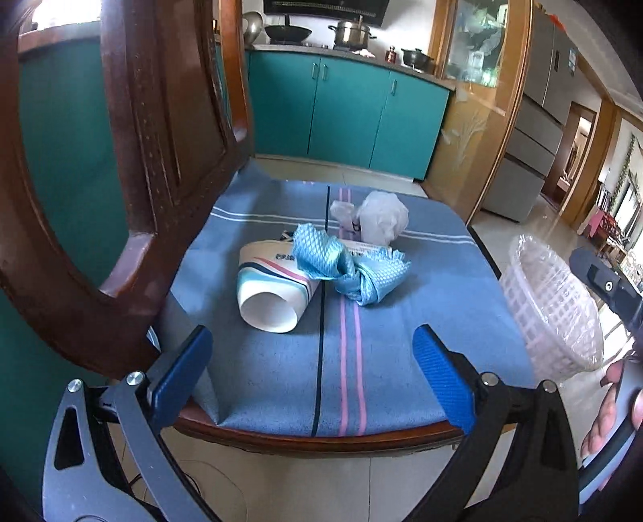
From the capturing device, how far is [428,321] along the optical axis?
0.776 ft

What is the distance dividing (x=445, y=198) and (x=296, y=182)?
4.099 feet

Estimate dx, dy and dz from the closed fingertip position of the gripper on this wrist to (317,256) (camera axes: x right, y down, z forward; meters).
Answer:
(0.005, -0.037, 0.073)

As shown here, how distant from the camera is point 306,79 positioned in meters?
1.170

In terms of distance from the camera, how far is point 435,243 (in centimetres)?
33.8

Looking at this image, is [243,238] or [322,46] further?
[322,46]

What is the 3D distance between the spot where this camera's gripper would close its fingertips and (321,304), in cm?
11.4

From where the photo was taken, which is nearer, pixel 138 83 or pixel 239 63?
pixel 138 83

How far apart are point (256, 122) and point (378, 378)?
1571 mm

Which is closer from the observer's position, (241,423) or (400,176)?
(241,423)

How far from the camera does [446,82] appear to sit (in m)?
1.076

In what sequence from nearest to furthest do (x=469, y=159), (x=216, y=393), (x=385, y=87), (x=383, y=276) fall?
(x=216, y=393) → (x=383, y=276) → (x=469, y=159) → (x=385, y=87)

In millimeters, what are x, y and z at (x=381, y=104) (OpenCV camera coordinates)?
(425, -944, 1253)

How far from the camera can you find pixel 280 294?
7.41 inches

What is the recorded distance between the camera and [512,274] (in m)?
0.262

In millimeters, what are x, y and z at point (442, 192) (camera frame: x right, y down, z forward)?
(816, -413, 1351)

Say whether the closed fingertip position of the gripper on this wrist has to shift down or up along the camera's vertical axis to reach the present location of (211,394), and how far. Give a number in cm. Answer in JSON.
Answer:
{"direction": "down", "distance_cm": 6.1}

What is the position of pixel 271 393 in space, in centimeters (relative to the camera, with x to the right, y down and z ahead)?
(-3.1, 10.3, 16.6)

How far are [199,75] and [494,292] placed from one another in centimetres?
44.7

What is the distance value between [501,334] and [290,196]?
36.8 centimetres

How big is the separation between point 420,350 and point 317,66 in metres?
1.534

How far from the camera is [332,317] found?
0.763 ft

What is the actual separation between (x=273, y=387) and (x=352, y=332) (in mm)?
90

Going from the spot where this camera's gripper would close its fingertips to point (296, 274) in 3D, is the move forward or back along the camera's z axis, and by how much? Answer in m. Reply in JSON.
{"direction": "forward", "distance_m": 0.089}

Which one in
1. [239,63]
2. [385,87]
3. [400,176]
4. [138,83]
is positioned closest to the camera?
[138,83]

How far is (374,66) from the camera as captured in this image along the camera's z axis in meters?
1.085

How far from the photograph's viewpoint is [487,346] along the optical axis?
0.211 m
